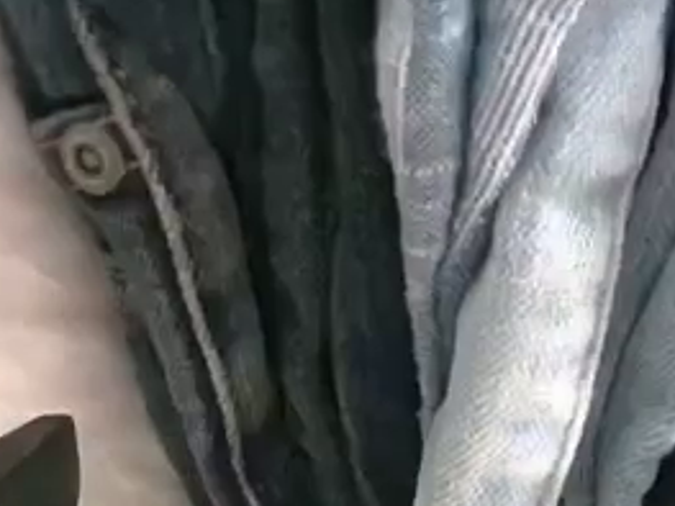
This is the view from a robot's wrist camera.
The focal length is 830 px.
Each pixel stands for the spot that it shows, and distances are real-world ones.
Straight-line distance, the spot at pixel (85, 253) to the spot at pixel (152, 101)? about 3.6 cm
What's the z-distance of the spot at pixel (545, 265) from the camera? about 8.6 cm
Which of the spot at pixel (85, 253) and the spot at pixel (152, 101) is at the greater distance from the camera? the spot at pixel (85, 253)
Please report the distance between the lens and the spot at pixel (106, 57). about 11.8 cm
